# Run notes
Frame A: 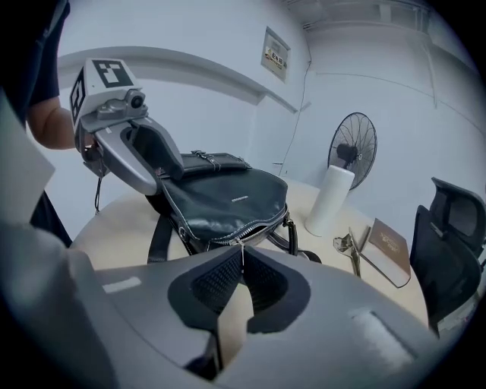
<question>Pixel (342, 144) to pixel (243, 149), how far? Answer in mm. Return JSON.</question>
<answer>{"answer_mm": 1010}</answer>
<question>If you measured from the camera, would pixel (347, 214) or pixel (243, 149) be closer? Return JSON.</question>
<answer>{"answer": "pixel (347, 214)"}</answer>
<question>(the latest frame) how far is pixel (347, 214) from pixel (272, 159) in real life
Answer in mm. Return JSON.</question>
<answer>{"answer_mm": 1216}</answer>
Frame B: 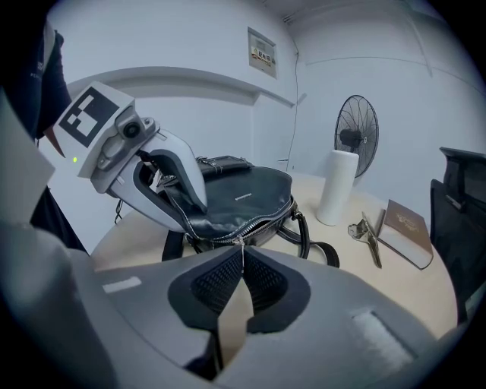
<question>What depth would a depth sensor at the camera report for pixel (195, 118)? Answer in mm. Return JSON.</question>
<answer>{"answer_mm": 799}</answer>
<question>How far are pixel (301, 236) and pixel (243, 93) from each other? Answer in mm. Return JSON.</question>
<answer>{"answer_mm": 1288}</answer>
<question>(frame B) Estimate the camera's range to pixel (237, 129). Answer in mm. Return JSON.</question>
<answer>{"answer_mm": 1055}</answer>
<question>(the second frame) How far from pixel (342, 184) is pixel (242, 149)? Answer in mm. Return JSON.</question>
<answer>{"answer_mm": 1087}</answer>
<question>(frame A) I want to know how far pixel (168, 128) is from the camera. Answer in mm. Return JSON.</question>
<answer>{"answer_mm": 686}</answer>
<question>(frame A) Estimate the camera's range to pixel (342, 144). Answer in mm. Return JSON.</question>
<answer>{"answer_mm": 865}</answer>
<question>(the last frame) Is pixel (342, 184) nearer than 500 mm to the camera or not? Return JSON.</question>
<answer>{"answer": true}</answer>
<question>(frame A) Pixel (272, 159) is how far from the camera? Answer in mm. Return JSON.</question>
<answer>{"answer_mm": 1471}</answer>
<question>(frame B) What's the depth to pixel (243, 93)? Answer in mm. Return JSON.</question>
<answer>{"answer_mm": 938}</answer>
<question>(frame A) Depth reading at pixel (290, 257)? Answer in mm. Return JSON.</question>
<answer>{"answer_mm": 76}</answer>
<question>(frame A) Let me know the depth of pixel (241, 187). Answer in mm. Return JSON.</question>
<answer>{"answer_mm": 228}</answer>
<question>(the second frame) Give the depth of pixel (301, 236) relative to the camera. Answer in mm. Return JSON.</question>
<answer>{"answer_mm": 194}</answer>
